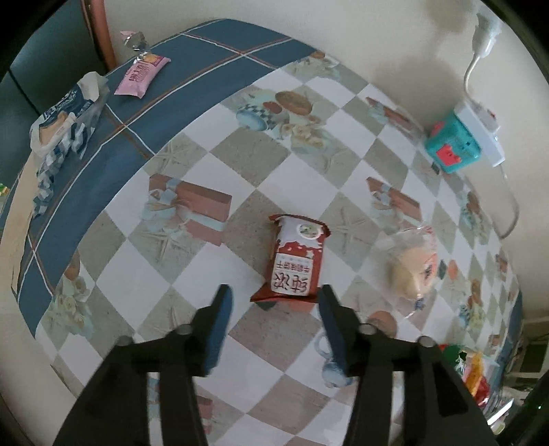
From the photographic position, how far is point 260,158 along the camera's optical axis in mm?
212

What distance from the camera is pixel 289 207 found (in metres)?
0.20

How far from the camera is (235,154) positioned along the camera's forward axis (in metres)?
0.21

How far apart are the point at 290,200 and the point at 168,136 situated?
0.519 ft

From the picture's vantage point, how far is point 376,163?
0.24m

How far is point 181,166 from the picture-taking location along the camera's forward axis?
0.20 m

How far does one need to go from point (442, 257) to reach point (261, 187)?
26.8 cm

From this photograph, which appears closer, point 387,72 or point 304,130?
point 304,130

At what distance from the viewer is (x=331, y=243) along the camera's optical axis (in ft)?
0.67

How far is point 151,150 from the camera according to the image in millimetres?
195

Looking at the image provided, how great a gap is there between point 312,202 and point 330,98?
7.12 inches

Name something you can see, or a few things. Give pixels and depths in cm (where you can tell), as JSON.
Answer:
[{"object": "checked tablecloth", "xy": [240, 154], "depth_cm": 21.0}, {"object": "pink snack", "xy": [141, 74]}, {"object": "red biscuit pack", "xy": [295, 261], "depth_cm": 17.0}, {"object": "blue-white bag", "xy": [65, 117]}]

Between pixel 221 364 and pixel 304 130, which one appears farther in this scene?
pixel 304 130

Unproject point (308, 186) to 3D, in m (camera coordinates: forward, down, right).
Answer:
(0.214, -0.051, 0.037)

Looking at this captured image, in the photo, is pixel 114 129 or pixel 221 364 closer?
pixel 221 364

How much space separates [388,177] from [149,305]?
31.0cm

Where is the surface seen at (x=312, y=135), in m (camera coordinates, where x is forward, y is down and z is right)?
(0.231, -0.121, 0.046)

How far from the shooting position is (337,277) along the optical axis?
0.20 m
